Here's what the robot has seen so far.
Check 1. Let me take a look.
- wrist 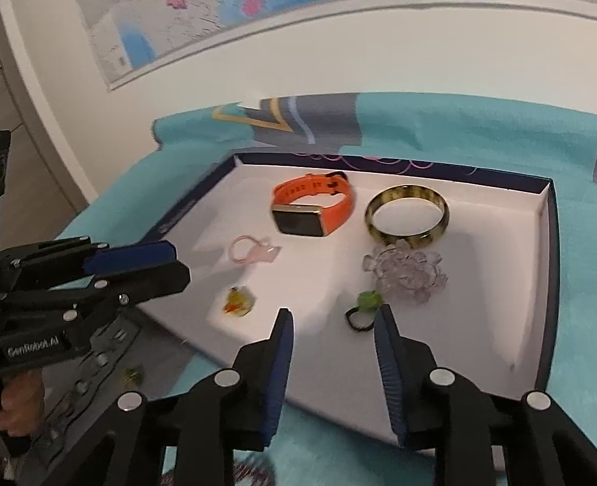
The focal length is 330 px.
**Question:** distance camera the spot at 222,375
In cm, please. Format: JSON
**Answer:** {"answer_cm": 8.0}

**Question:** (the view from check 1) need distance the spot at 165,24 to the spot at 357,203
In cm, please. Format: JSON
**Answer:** {"answer_cm": 43.9}

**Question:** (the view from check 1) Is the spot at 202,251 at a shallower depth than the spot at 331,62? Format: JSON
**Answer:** {"answer": true}

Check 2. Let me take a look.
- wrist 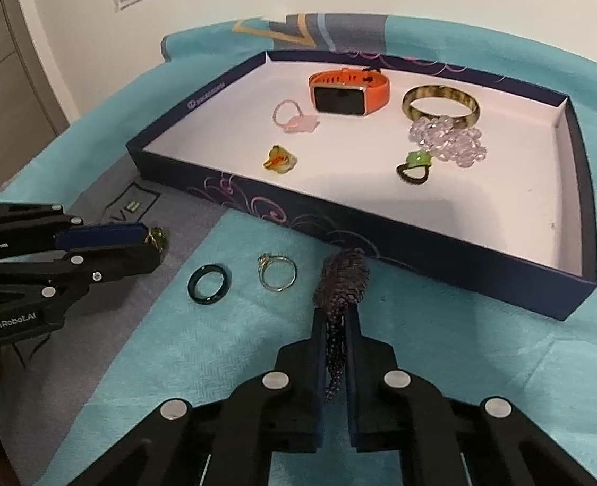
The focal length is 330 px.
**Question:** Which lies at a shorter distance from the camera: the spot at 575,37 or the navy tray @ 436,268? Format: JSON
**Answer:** {"answer": "navy tray @ 436,268"}

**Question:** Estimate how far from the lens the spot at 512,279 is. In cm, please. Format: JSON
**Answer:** {"answer_cm": 10.9}

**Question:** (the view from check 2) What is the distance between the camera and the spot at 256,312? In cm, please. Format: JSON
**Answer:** {"answer_cm": 14.7}

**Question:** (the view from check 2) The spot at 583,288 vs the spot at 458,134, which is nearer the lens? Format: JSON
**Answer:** {"answer": "spot at 583,288"}

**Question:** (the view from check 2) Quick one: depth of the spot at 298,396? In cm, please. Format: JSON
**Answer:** {"answer_cm": 7.6}

